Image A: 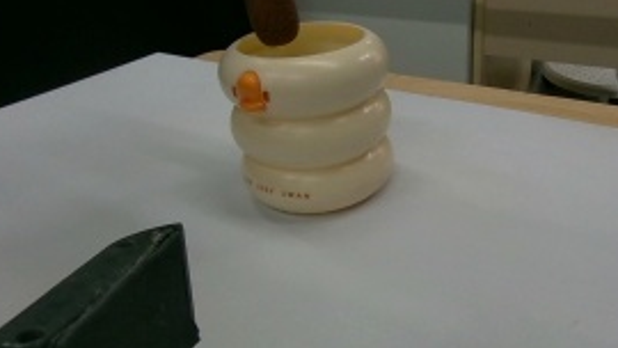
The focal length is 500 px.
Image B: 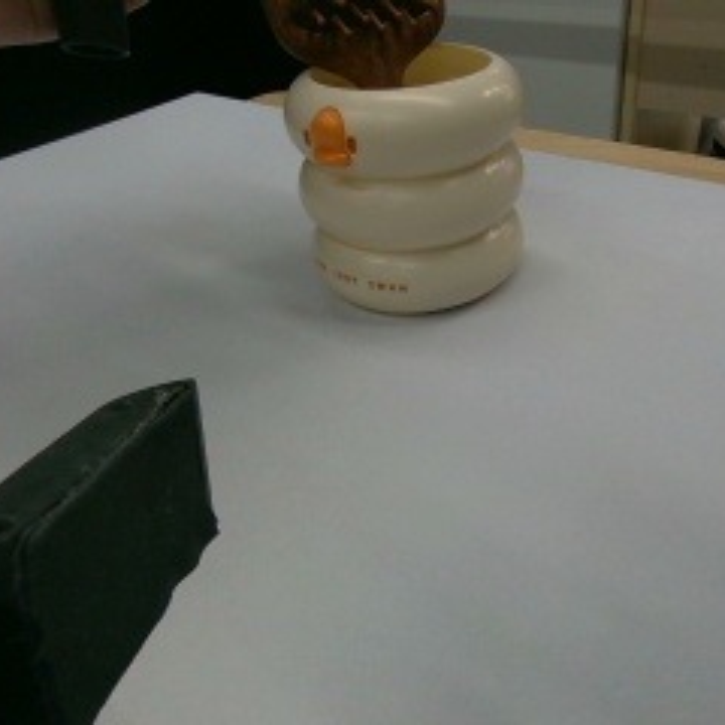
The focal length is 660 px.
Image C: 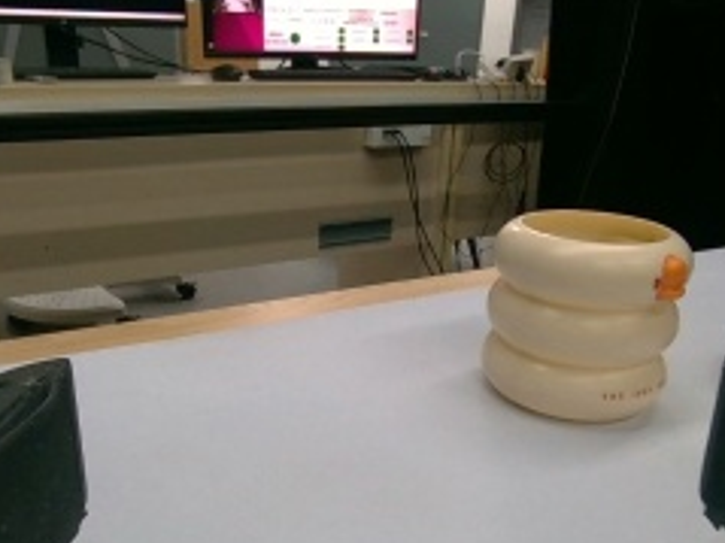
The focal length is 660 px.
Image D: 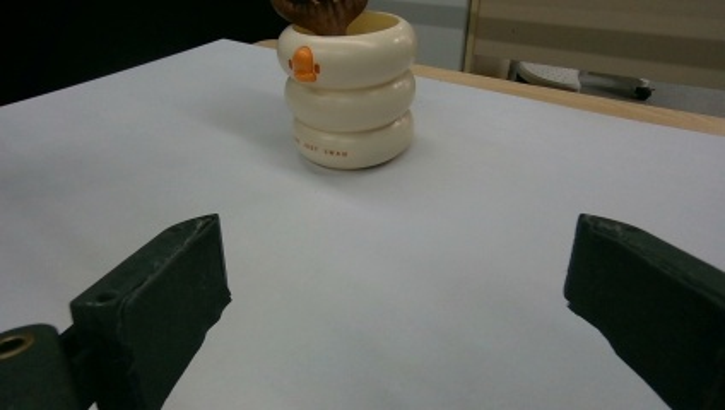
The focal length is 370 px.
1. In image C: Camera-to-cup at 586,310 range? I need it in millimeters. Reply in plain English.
The cup at 586,310 sits 333 mm from the camera.
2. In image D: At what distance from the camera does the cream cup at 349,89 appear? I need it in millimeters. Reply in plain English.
The camera's distance to the cream cup at 349,89 comes out to 254 mm.
